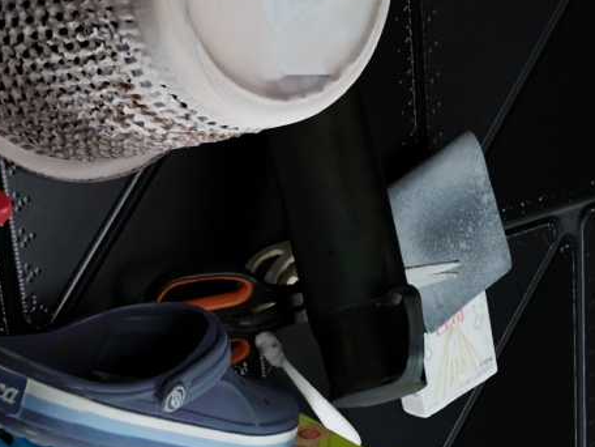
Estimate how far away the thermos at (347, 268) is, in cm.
73.4
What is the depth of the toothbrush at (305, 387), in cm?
84.2
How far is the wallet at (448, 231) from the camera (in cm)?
87.3
